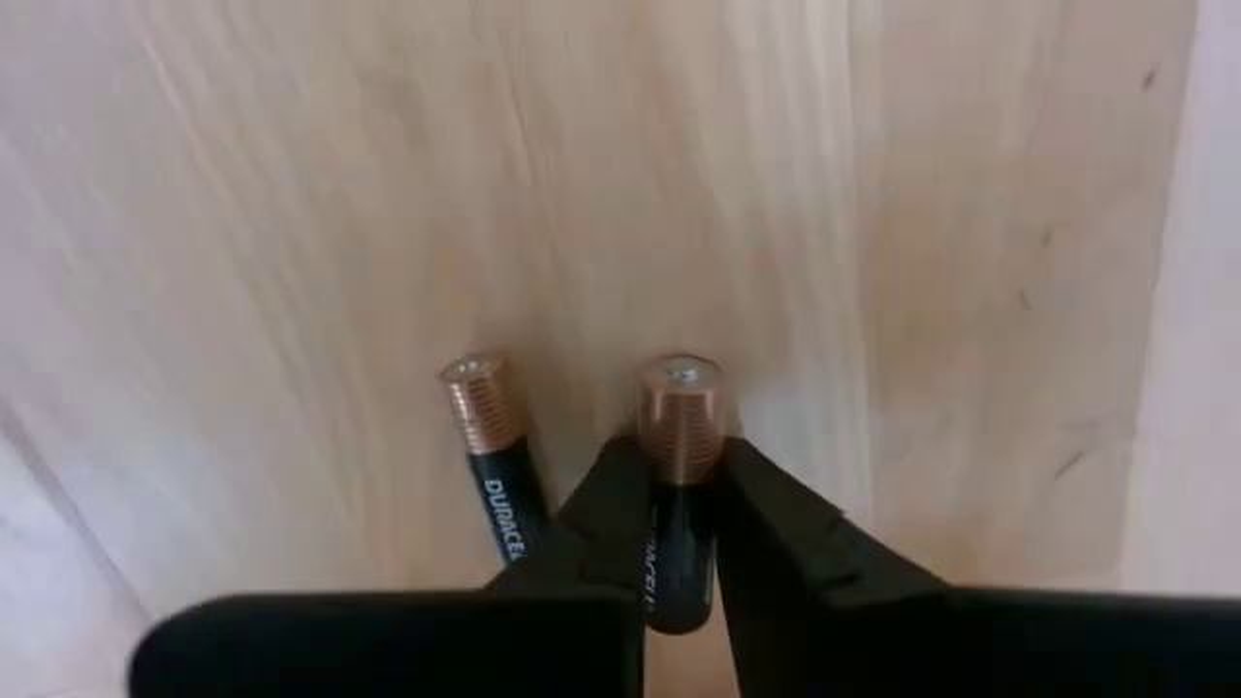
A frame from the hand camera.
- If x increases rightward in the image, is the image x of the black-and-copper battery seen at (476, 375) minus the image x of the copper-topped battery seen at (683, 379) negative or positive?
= negative
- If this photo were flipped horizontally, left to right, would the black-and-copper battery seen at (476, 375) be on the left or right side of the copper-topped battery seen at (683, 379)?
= right
